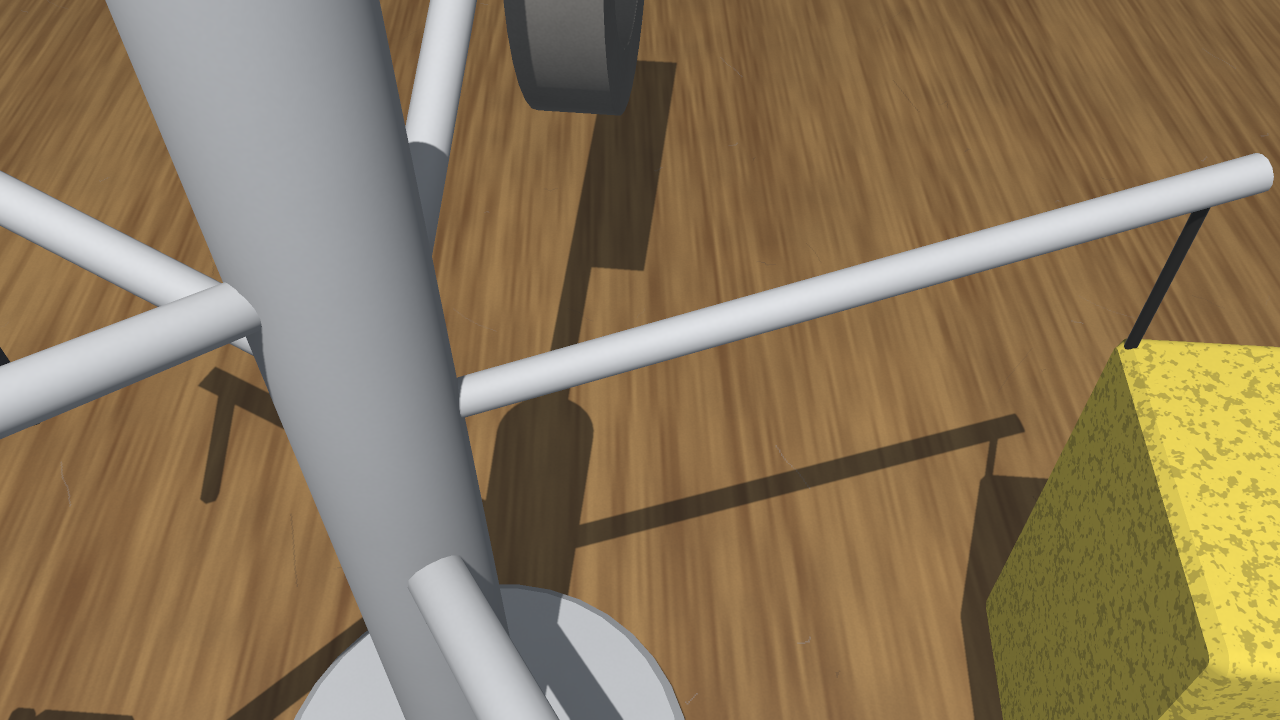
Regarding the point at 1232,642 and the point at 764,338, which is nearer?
the point at 1232,642

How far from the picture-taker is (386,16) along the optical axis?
1.847 ft

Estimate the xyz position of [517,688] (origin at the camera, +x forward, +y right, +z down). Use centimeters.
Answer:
(15.7, -1.9, 5.0)

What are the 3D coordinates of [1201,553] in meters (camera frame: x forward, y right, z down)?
(0.170, 0.092, 0.032)

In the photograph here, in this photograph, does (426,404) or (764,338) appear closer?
(426,404)

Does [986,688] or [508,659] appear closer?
[508,659]

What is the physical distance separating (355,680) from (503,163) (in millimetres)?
257

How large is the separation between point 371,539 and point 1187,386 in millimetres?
150

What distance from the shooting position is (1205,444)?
18.4 cm

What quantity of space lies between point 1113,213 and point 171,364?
142 mm

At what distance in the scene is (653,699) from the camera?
0.29 m

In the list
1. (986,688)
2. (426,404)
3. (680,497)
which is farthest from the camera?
(680,497)

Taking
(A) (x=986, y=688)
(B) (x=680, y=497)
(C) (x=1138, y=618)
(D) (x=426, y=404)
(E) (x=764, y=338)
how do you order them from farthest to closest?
1. (E) (x=764, y=338)
2. (B) (x=680, y=497)
3. (A) (x=986, y=688)
4. (C) (x=1138, y=618)
5. (D) (x=426, y=404)

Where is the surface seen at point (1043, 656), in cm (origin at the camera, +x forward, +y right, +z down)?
(23.3, 9.1, 6.7)

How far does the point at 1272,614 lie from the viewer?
16.2 centimetres

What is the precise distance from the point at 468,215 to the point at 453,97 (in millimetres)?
268

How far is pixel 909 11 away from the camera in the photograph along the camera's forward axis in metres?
0.56

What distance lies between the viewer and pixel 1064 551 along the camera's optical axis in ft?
0.74

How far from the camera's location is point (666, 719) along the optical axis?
0.29 meters

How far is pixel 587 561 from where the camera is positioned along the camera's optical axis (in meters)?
0.34

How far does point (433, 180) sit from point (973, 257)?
9.2 centimetres

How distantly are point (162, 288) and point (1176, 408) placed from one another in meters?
0.18

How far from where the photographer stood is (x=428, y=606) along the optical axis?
0.17 meters
